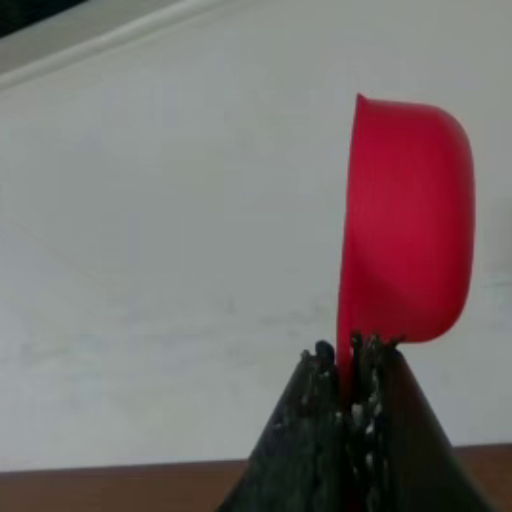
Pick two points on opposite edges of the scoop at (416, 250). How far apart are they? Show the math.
Actual size ≈ 2.2 cm
Endpoints: (344, 245), (470, 255)
Size in the image = √((470 - 344)² + (255 - 245)²) = 126 px
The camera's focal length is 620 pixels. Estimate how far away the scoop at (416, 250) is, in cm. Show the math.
Distance = focal length × actual size / size in the image = 620 × 2.2 / 126 = 10.8 cm
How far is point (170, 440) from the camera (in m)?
0.545
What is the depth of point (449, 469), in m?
0.064
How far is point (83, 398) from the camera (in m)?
0.543
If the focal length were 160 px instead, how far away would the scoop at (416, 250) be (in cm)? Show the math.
Distance = focal length × actual size / size in the image = 160 × 2.2 / 126 = 2.8 cm
